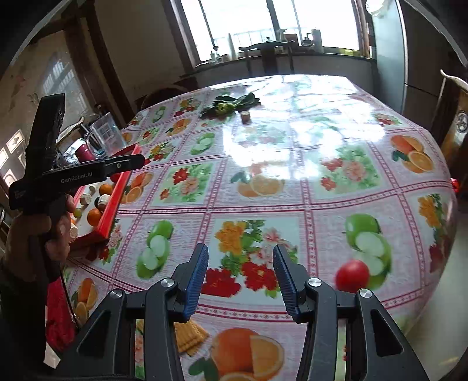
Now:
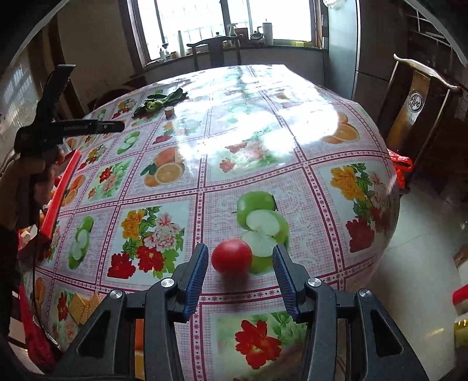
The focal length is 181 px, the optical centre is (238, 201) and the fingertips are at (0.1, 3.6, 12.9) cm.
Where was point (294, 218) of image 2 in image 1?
[395, 241]
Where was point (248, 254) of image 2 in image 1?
[366, 274]
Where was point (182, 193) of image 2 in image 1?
[287, 208]
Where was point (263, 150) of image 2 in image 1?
[361, 172]
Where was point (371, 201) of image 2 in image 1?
[443, 229]
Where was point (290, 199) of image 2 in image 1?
[390, 224]
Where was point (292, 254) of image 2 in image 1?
[394, 274]
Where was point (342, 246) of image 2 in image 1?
[426, 267]
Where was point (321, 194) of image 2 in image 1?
[413, 221]
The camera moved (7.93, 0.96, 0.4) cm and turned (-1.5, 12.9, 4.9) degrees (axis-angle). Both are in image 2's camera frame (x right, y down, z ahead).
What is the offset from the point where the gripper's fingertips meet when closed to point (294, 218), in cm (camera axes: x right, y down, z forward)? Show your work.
In image 1: (395, 241)
Lens distortion: too large to triangulate
Depth by eye ≈ 15.9 cm
Right of the camera ≈ 5.1 cm
Down from the camera ≈ 1.5 cm
From the fingertips = (right, down, depth) - fingertips = (5.1, 1.5, 15.9) - (0.1, 3.6, 12.9) = (5.0, -2.1, 3.0) cm
If I closed now, would that point be between the fingertips? no
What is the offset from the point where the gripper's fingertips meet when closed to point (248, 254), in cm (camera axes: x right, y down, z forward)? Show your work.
In image 1: (366, 274)
Lens distortion: too large to triangulate
Depth by eye ≈ 13.6 cm
Right of the camera = (x - centre x) · depth / focal length = (248 - 238) · 13.6 / 181 = 0.8 cm
Down from the camera = (y - centre y) · depth / focal length = (254 - 201) · 13.6 / 181 = 4.0 cm
From the fingertips = (right, down, depth) - fingertips = (0.8, 4.0, 13.6) - (0.1, 3.6, 12.9) = (0.7, 0.4, 0.7) cm
If I closed now, would that point be between the fingertips? maybe
